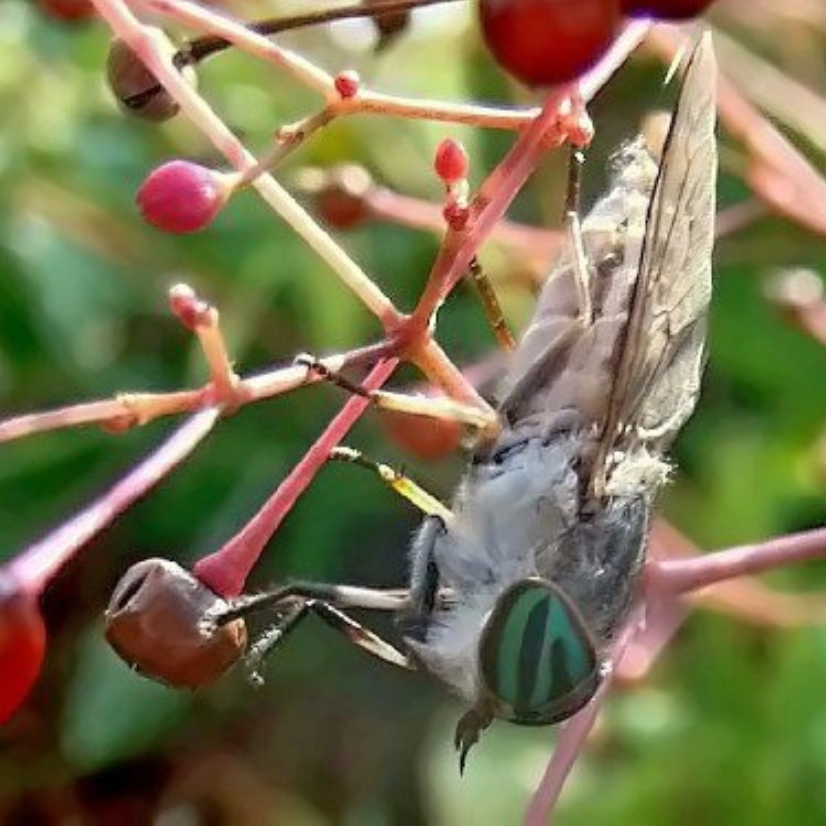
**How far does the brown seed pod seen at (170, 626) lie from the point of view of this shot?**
~3 inches

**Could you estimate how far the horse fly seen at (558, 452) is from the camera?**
~3 inches

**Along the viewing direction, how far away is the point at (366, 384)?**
~3 inches

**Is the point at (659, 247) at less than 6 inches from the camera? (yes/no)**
Yes

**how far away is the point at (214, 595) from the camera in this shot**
~3 inches

